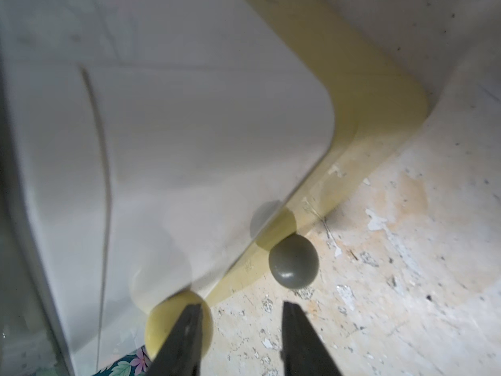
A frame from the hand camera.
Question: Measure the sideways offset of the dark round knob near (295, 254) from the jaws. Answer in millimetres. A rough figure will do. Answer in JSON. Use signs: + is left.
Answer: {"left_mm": -33}

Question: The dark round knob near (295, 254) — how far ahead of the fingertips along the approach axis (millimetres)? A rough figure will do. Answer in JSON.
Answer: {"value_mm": 49}

